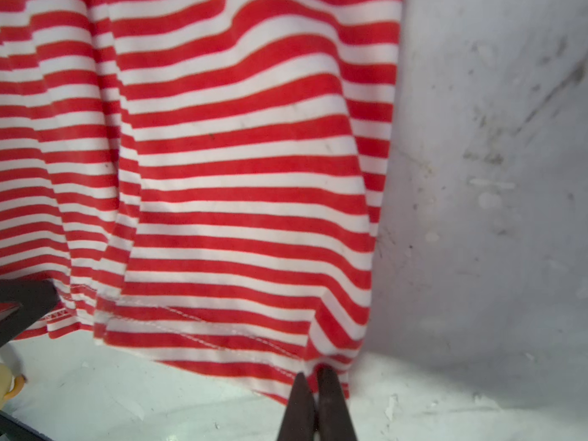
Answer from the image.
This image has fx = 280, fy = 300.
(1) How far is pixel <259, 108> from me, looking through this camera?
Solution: ~8.7 centimeters.
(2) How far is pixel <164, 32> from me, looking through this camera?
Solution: ~9.5 centimeters.
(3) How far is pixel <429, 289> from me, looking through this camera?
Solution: ~9.0 centimeters.
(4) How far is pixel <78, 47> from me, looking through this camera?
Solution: ~11.0 centimeters.
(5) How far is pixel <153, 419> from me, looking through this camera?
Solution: ~18.8 centimeters.
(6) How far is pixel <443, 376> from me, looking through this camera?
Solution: ~9.5 centimeters.
